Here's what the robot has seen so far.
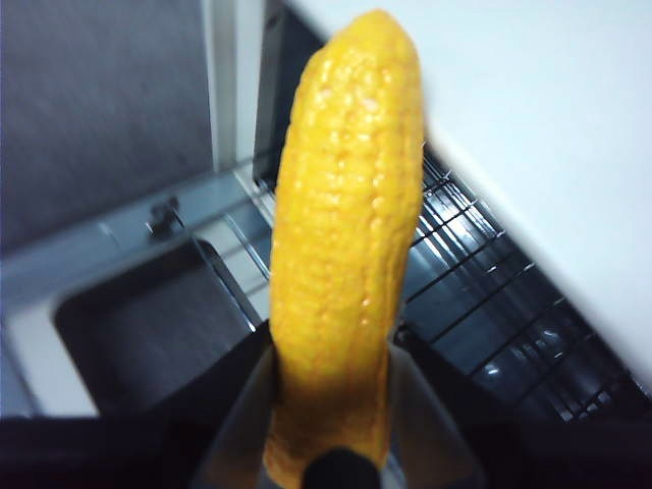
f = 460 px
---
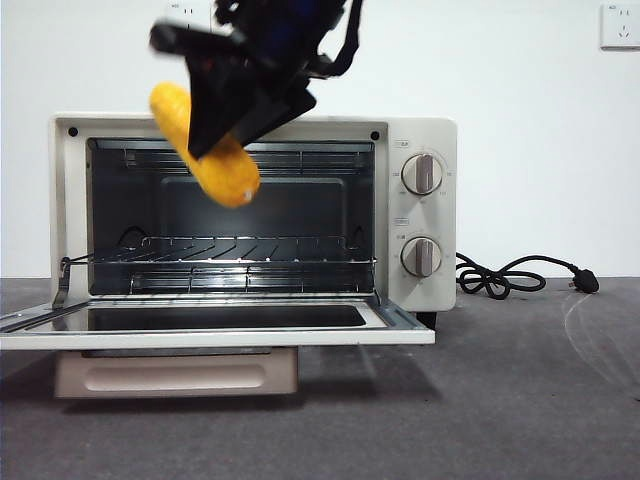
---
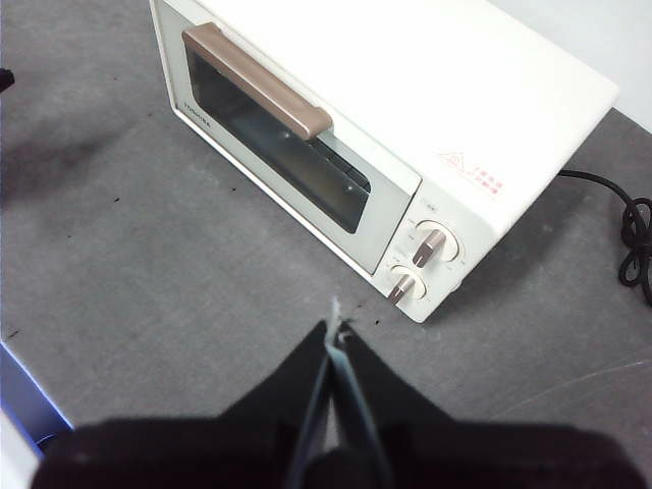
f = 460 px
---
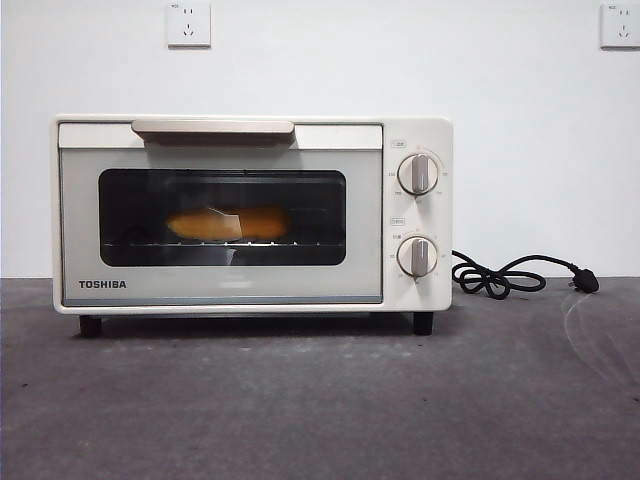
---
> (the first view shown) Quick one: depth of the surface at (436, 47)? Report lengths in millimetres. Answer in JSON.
{"result_mm": 132}
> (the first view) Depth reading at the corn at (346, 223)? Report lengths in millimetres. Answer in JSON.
{"result_mm": 99}
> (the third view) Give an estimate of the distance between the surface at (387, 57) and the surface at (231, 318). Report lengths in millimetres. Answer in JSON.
{"result_mm": 272}
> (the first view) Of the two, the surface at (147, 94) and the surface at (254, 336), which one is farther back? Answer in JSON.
{"result": "surface at (147, 94)"}
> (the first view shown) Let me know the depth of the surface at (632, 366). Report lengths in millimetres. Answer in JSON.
{"result_mm": 111}
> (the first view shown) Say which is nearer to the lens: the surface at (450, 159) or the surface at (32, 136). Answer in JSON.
{"result": "surface at (450, 159)"}
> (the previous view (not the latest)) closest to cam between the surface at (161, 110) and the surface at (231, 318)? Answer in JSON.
{"result": "surface at (231, 318)"}
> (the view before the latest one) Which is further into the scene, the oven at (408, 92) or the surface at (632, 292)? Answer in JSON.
{"result": "surface at (632, 292)"}
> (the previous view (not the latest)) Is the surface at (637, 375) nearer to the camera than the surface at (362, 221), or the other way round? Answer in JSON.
{"result": "surface at (362, 221)"}
